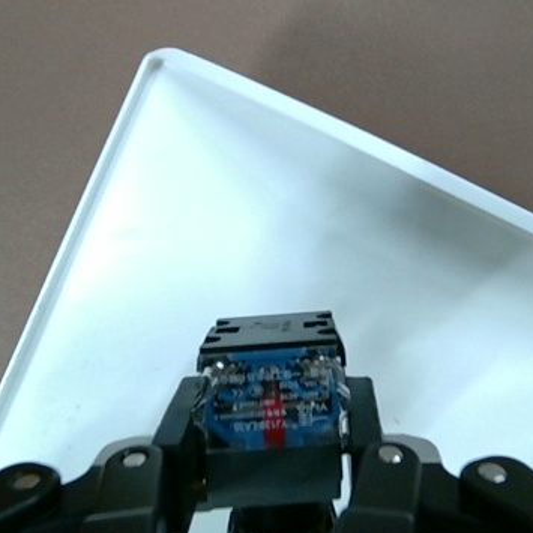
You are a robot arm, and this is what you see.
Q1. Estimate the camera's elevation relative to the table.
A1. Around 11.2 inches

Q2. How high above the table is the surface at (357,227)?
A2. Around 2.5 inches

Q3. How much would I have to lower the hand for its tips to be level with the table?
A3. Around 5.0 inches

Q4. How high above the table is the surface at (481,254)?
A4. Around 2.8 inches

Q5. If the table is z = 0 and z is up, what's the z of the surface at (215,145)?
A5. Around 2.9 inches

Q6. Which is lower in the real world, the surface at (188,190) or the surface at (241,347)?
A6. The surface at (188,190)

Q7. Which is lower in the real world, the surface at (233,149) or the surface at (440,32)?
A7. The surface at (440,32)

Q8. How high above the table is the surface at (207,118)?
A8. Around 3.0 inches

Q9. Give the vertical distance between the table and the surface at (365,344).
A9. Around 2.6 inches

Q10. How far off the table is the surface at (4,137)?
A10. Around 0.0 inches

